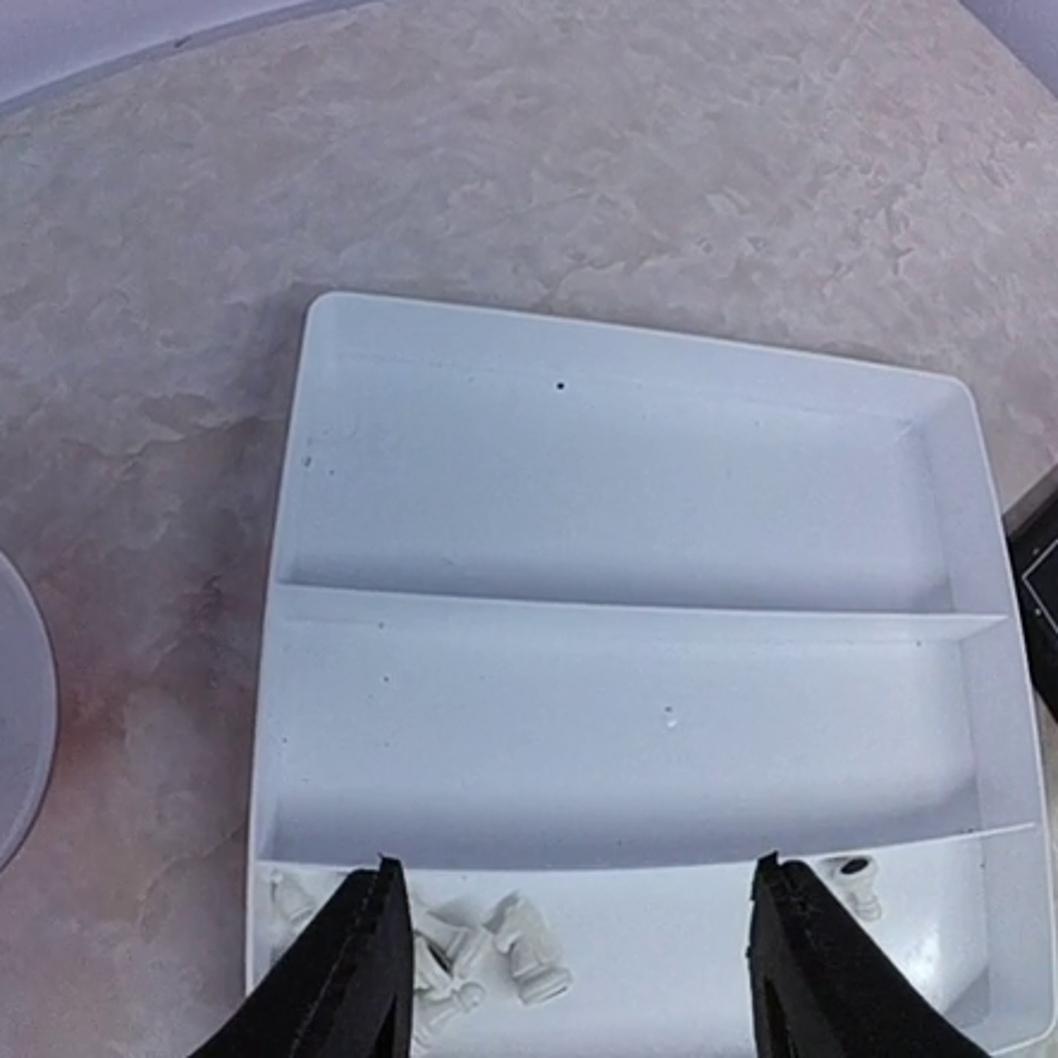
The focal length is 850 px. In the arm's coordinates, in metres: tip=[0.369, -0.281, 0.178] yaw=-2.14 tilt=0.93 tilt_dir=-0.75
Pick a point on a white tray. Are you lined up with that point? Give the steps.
White tray: pixel (626, 426)
Where the gripper would land, going straight down: (451, 882)
Gap right in the picture ≈ 0.062 m
Gap up in the picture ≈ 0.165 m
Picture right, in the arm's axes = (cos(yaw), sin(yaw)) = (cos(-2.14), sin(-2.14)) = (-0.539, -0.842)
Picture up, in the arm's axes = (-sin(yaw), cos(yaw)) = (0.842, -0.539)
Move = gap right × picture right + gap up × picture up = 0.062 × (-0.539, -0.842) + 0.165 × (0.842, -0.539) = (0.106, -0.141) m
New position = tip + move = (0.369, -0.281) + (0.106, -0.141) = (0.475, -0.422) m
Distance to move = √(0.106² + (-0.141)²) = 0.176 m
Lined up (within 0.02 m)? 0.176 ≥ 0.02, so no
